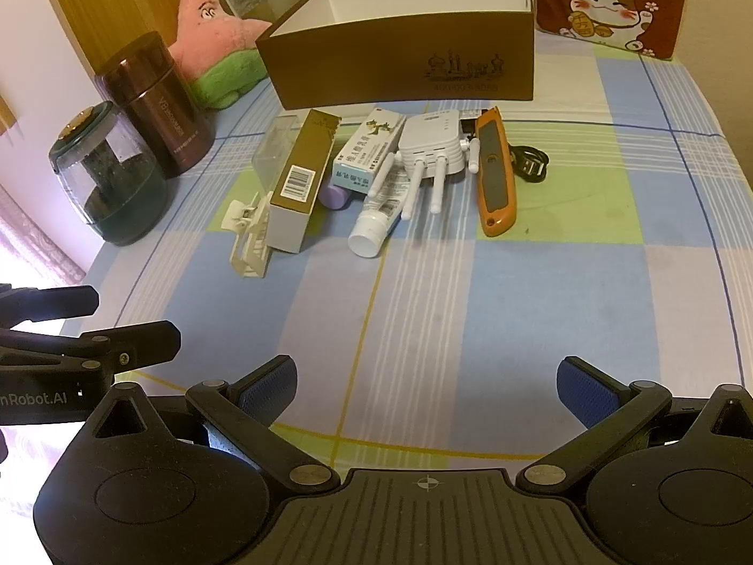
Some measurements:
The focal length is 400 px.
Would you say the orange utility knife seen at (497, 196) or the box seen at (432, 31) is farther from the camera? the box
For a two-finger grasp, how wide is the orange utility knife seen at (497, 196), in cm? 3.1 cm
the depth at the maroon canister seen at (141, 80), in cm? 36.2 cm
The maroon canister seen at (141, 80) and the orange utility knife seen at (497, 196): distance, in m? 0.449 m
